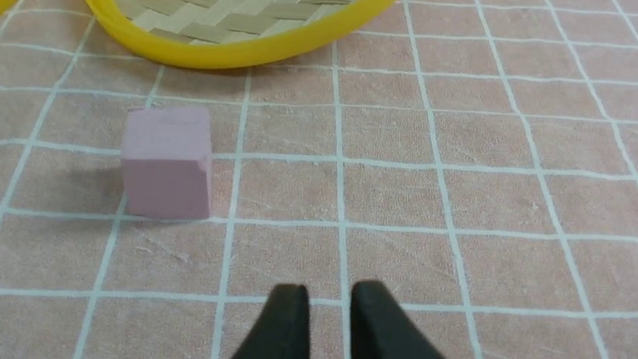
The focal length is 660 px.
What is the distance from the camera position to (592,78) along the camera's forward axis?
375mm

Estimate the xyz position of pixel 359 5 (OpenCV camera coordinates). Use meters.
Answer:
(0.020, -0.087, 0.326)

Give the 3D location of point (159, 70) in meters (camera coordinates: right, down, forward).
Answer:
(-0.086, -0.059, 0.353)

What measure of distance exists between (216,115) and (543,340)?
18.2cm

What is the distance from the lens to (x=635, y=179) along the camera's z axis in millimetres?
316

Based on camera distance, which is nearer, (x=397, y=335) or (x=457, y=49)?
(x=397, y=335)

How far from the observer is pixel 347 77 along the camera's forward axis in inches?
14.22

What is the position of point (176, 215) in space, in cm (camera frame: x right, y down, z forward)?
(-6.0, 1.5, 27.8)

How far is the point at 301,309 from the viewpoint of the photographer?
0.105 m

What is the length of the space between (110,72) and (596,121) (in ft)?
0.843

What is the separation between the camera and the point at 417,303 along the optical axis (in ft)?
0.845

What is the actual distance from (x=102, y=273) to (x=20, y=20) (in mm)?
199

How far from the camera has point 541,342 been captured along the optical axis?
0.816ft

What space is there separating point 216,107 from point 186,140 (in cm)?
7.4

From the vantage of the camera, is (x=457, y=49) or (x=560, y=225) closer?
(x=560, y=225)

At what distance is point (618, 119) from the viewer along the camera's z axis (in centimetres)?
34.9

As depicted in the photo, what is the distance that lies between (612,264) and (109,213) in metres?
0.212

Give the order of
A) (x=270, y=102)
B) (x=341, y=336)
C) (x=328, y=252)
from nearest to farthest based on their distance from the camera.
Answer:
(x=341, y=336), (x=328, y=252), (x=270, y=102)

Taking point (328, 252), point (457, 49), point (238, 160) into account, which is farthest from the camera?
point (457, 49)

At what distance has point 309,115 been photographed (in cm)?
33.4

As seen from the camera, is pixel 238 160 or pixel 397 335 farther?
pixel 238 160

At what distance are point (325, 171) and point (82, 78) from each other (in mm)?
142

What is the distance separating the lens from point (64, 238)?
0.269 meters
